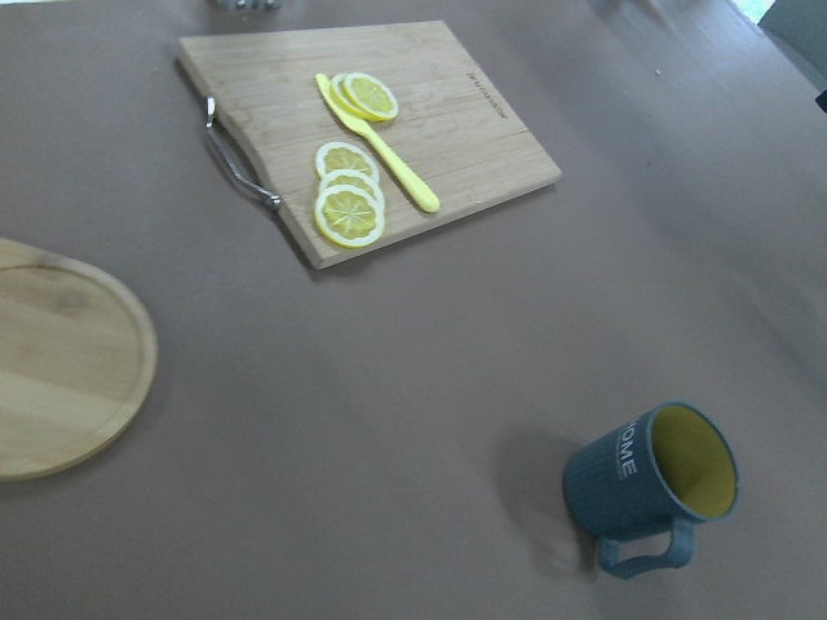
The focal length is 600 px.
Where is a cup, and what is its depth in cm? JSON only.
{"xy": [627, 490], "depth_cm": 41.0}
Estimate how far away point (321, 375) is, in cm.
42.9
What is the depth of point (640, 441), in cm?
40.5
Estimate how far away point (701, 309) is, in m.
0.673
